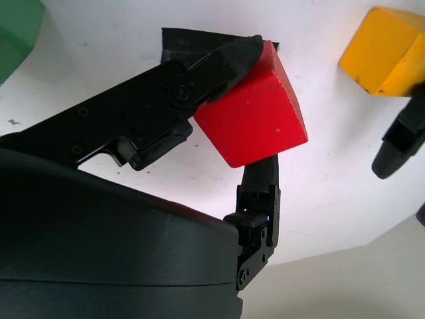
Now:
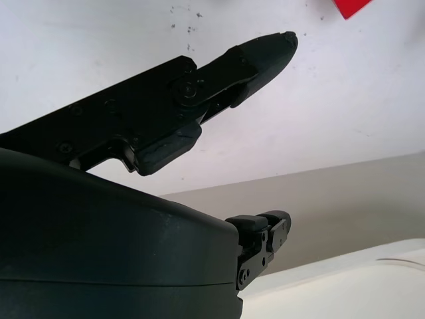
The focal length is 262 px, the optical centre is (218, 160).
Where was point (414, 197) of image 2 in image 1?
[371, 283]
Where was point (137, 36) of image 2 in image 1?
out of view
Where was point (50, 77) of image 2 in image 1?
out of view
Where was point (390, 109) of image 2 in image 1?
[328, 210]
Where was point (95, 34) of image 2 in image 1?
out of view
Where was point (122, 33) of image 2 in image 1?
out of view
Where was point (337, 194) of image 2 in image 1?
[291, 284]
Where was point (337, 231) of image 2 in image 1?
out of view
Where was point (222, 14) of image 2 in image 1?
hidden
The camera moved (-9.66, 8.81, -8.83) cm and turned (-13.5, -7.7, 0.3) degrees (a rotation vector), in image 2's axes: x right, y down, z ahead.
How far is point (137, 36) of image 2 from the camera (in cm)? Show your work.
Same point in image 1: out of view, so can't triangulate
Depth ≈ 28.7 cm
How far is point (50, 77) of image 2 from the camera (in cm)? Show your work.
Same point in image 1: out of view, so can't triangulate
Depth ≈ 31.3 cm
